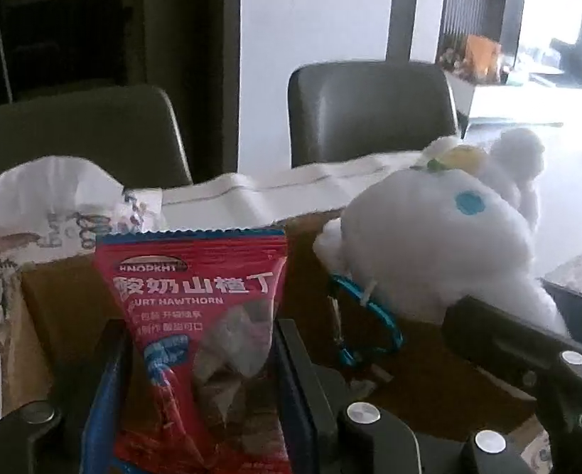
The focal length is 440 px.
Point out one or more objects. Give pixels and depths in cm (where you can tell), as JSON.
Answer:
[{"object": "red snack packet", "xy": [205, 342], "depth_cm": 10.5}, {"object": "teal carabiner clip", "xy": [372, 321]}, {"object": "fabric tissue pouch", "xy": [34, 235], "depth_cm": 32.3}]

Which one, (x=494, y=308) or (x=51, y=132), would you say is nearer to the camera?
(x=494, y=308)

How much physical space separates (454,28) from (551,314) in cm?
303.6

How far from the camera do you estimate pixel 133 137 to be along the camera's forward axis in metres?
0.49

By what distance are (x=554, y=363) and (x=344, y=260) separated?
87mm

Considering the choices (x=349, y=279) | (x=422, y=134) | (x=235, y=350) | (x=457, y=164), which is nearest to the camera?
(x=235, y=350)

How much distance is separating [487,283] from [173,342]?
3.75 inches

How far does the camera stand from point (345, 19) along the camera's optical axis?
1.40 m

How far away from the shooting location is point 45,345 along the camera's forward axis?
194 mm

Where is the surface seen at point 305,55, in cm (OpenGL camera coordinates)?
(7.0, 61.5, -140.7)

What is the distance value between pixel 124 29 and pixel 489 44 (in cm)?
217.0

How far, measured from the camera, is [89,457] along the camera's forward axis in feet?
0.22

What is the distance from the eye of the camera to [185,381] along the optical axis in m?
0.10

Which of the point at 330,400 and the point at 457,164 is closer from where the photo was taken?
the point at 330,400

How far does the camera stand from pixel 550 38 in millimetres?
2947

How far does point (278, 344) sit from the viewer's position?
0.353 feet

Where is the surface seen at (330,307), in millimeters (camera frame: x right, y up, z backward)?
(25, -43, -269)

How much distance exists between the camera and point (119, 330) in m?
0.10
